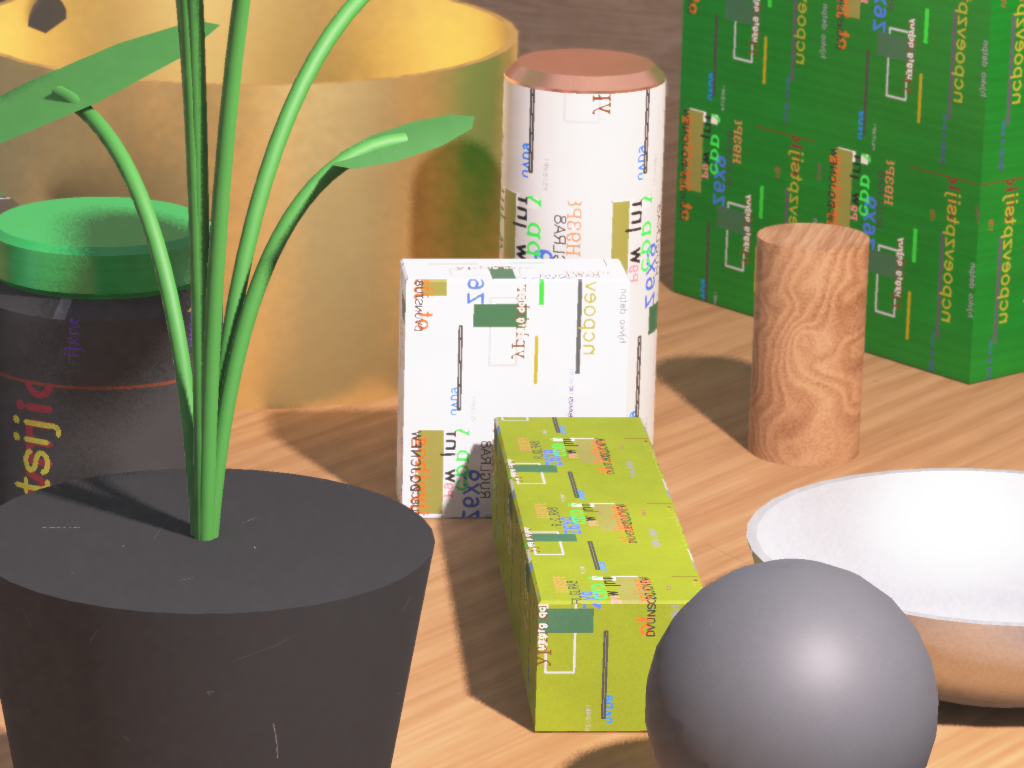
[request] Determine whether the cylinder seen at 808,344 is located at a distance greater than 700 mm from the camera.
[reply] Yes.
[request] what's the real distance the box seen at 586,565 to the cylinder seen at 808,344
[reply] 235 mm.
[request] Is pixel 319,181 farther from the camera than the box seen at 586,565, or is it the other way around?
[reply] The box seen at 586,565.
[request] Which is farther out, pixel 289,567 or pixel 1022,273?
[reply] Pixel 1022,273.
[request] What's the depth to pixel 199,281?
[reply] 932 mm.
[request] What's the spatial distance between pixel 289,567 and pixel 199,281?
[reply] 69 mm.
